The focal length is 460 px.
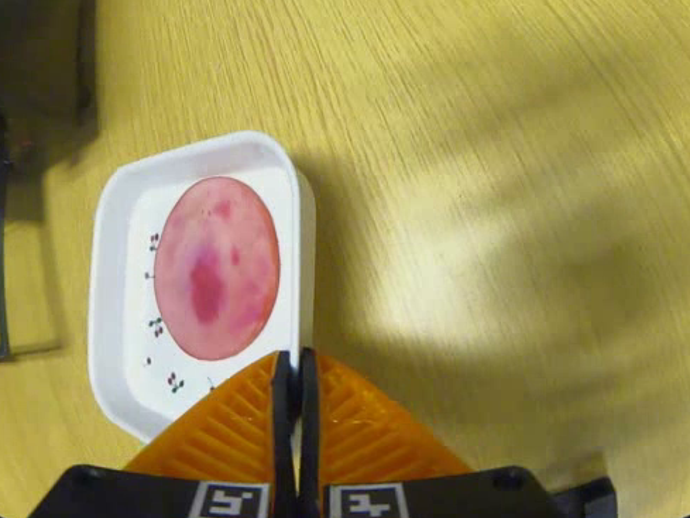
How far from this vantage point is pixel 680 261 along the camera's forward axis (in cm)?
15.1

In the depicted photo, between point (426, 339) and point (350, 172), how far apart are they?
0.090 meters

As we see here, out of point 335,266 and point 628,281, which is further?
point 335,266

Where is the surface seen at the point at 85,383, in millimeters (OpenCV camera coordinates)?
(-152, 96, 236)

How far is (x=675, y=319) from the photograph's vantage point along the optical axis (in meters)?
0.149

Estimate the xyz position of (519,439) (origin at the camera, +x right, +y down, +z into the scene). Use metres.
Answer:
(0.071, 0.088, 0.161)

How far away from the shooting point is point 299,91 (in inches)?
8.48

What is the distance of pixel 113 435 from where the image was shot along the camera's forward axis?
22.4 cm

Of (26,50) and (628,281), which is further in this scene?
(26,50)

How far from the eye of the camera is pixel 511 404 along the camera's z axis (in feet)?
0.543

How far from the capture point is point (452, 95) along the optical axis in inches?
7.53

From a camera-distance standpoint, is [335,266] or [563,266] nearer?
[563,266]

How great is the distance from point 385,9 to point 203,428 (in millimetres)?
232

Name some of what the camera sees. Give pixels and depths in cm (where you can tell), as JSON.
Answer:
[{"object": "round pink slice", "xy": [219, 267]}, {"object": "wooden table", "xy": [552, 123], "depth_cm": 17.6}, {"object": "white tray", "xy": [127, 277], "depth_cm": 22.0}]

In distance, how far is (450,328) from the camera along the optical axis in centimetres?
17.8

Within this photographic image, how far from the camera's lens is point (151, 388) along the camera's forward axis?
0.203 meters

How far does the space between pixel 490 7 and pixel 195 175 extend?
0.581ft

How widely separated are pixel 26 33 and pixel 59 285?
195mm
